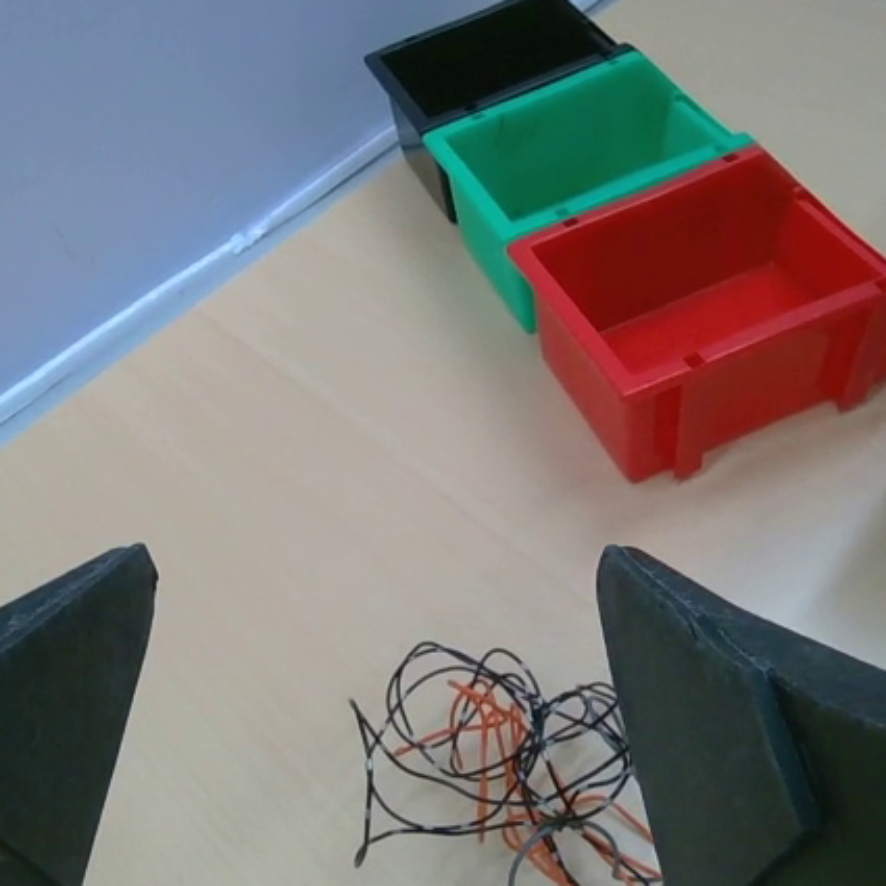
Side to side, the width of the red plastic bin at (714, 305) is about 16 cm.
As far as I can tell, the black bin at (449, 74) is 57 cm from the camera.
The red plastic bin at (714, 305) has a depth from the camera of 46 cm.
